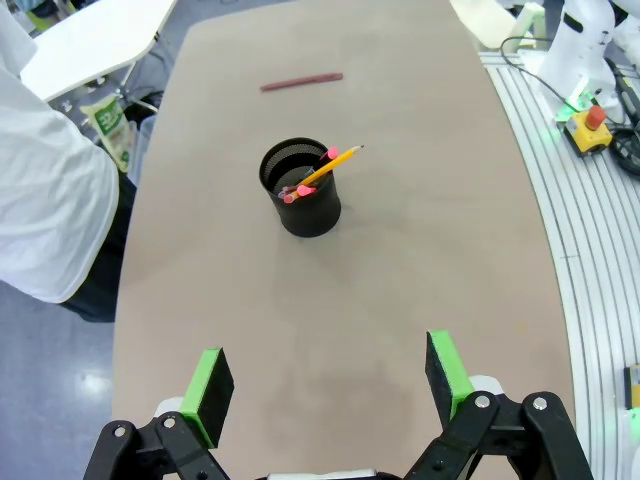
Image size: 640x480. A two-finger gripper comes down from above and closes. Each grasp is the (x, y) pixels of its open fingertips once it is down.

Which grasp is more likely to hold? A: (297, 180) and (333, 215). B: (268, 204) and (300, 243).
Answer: A

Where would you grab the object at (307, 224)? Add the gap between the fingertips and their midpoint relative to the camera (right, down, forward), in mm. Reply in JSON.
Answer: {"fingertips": [[308, 166], [348, 195]], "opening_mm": 60, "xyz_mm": [7, -74, 384]}

